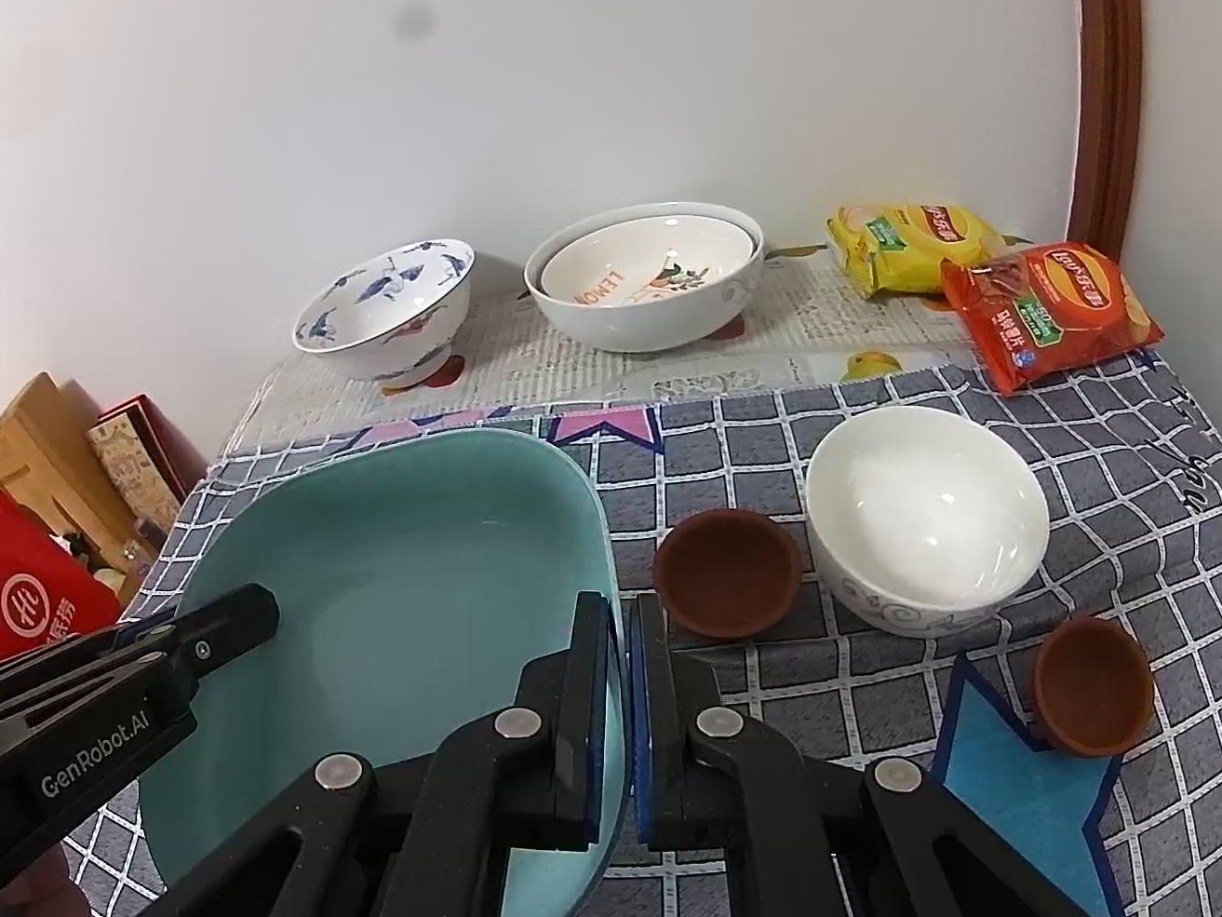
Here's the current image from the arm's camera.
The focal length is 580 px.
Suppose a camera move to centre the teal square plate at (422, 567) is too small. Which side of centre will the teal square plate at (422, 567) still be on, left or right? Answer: left
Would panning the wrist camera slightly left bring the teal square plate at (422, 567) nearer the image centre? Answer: yes
